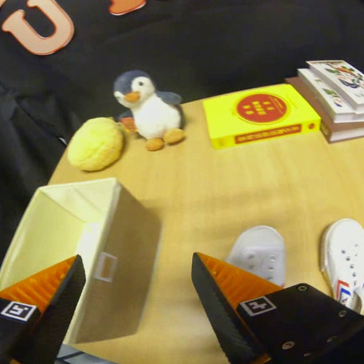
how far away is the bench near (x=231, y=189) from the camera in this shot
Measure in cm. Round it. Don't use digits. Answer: Forty centimetres
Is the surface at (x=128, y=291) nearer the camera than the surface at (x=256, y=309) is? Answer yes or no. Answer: No
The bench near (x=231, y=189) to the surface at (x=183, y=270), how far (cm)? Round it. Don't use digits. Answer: Nineteen centimetres
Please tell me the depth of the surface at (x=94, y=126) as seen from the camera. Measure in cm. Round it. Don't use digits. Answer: Fifty-one centimetres
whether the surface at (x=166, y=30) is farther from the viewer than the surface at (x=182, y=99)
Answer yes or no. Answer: No
